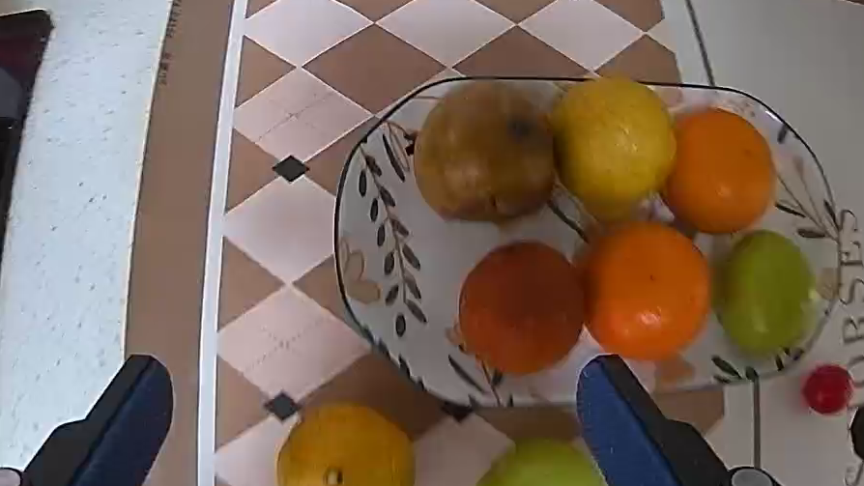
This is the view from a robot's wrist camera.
Question: Which way along the image's horizontal axis does the brown fruit at <484, 149> need to go to meet the yellow-orange fruit at <346, 469>? Choose left or right.
A) left B) right
Answer: A)

Question: With the yellow-orange fruit at <346, 469> as the fixed target, is the brown fruit at <484, 149> moved down or up in the image?
A) down B) up
Answer: A)

Question: Would you say the brown fruit at <484, 149> is wider than 10 cm?
A) Yes B) No
Answer: B)

